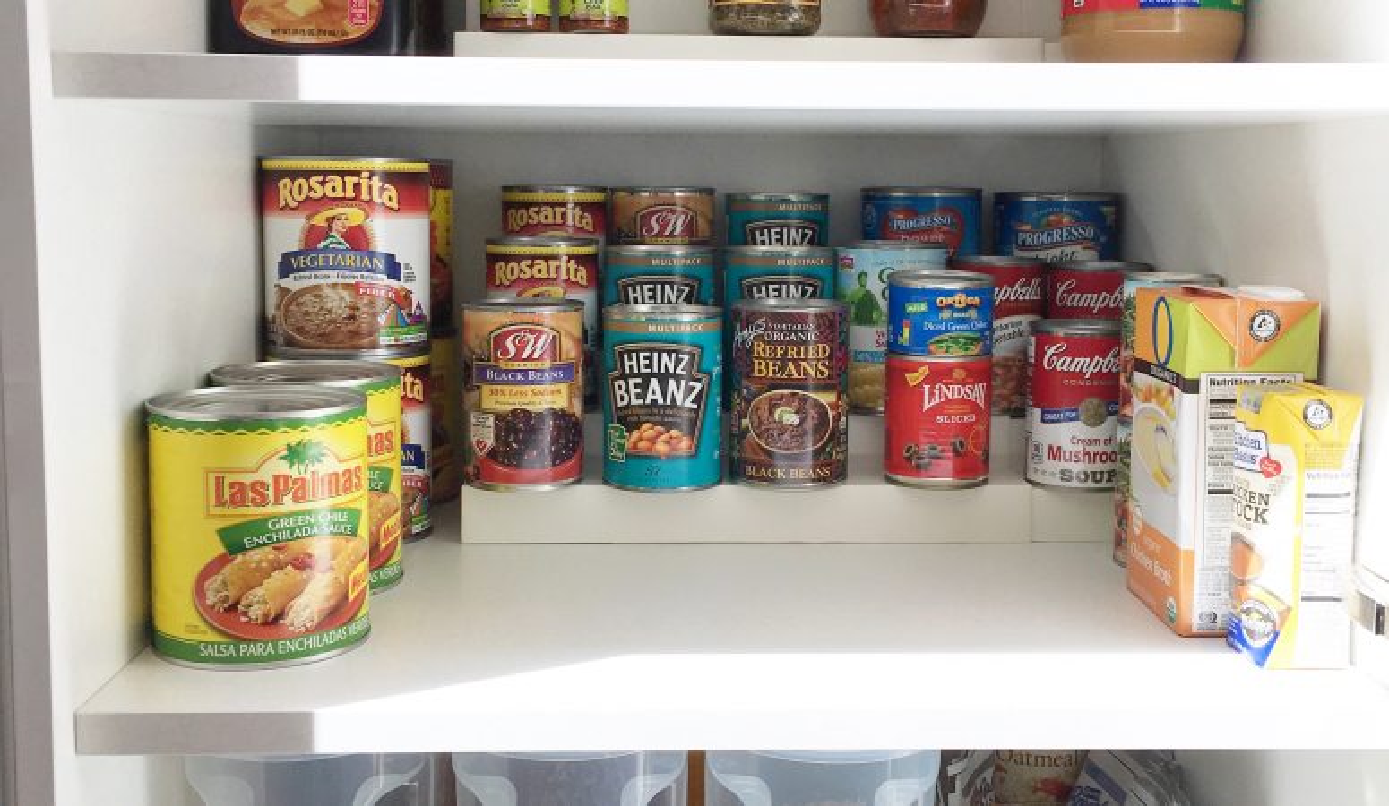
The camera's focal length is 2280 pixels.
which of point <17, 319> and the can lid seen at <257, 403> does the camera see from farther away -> The can lid seen at <257, 403> sits farther back.
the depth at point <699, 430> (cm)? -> Approximately 116.8 centimeters.
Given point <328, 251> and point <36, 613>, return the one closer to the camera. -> Point <36, 613>, I think.
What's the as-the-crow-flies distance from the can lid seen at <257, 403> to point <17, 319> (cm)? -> Approximately 16.3 centimeters.
